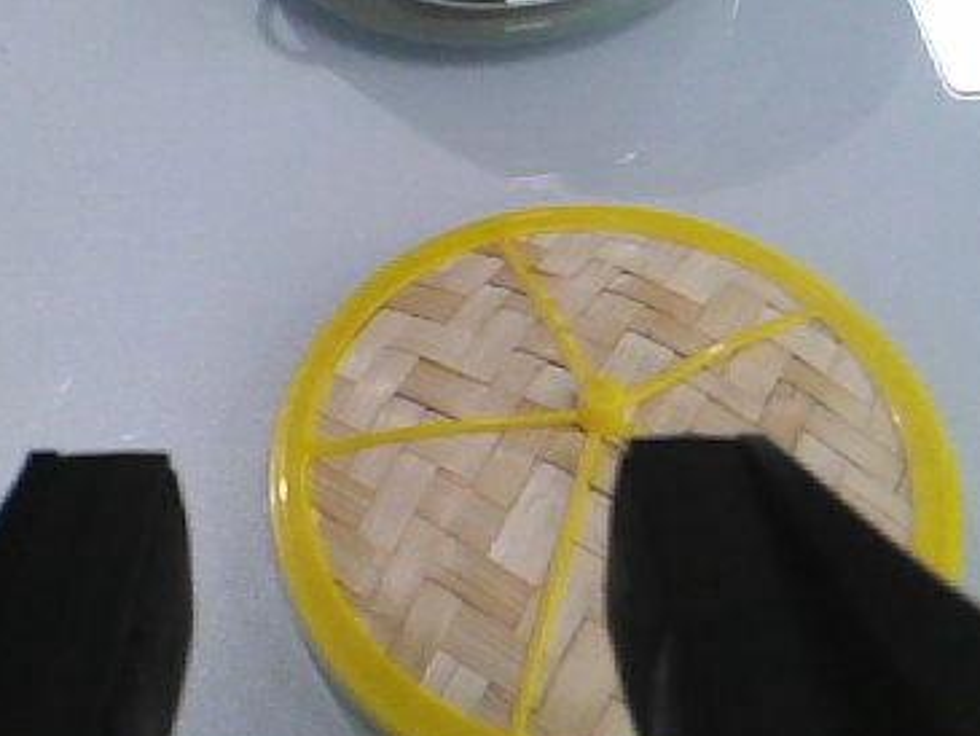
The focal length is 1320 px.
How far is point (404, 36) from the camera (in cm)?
58.2
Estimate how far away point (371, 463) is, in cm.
43.5
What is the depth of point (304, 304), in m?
0.52
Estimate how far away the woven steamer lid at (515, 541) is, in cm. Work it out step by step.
True size: about 22.1 cm
Edge pixels: (336, 685), (831, 290)
Size in the image = sqrt((831 - 336)^2 + (685 - 290)^2) = 633 px
Depth = focal length * true size / size in the image = 1320 * 22.1 / 633 = 46.1 cm
